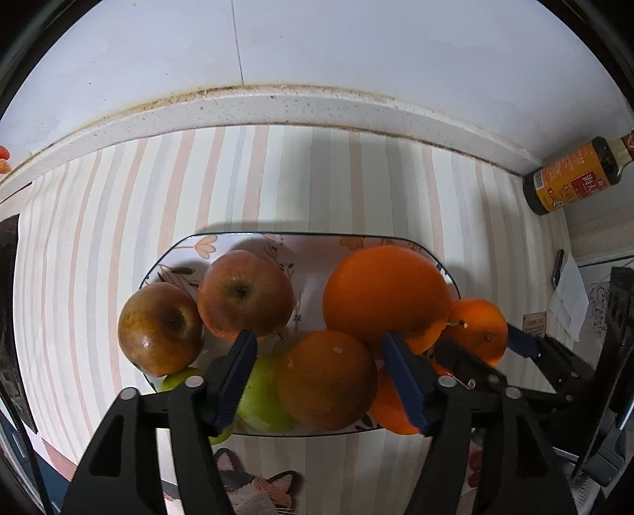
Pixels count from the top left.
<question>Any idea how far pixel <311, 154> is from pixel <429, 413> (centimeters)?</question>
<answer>Roughly 22.1 centimeters.</answer>
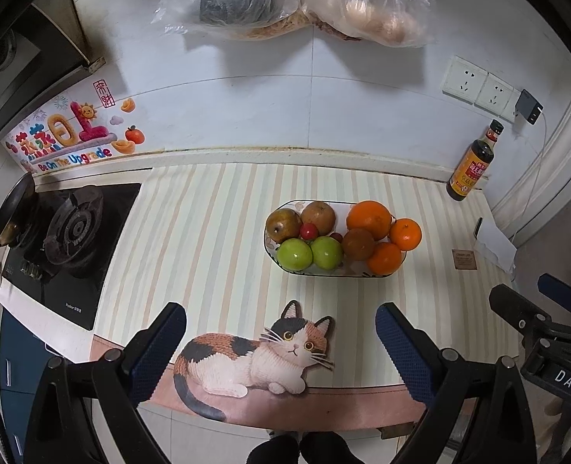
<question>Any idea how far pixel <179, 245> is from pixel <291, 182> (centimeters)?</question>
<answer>Roughly 28.0 centimeters.</answer>
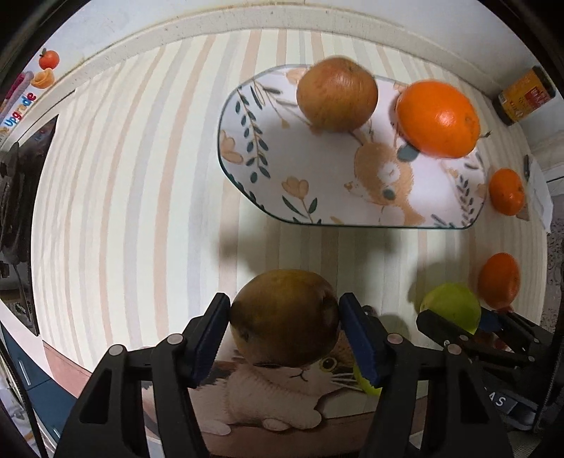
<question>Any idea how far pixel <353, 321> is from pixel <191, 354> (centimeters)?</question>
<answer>Roughly 6.7 centimeters.</answer>
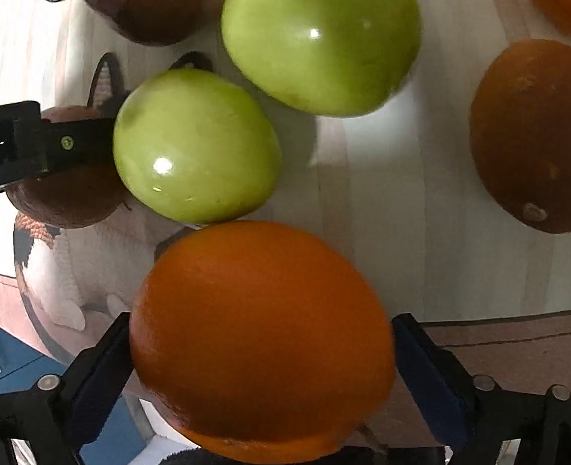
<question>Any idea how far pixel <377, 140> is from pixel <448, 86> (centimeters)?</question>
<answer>Roughly 2.6 centimeters.</answer>
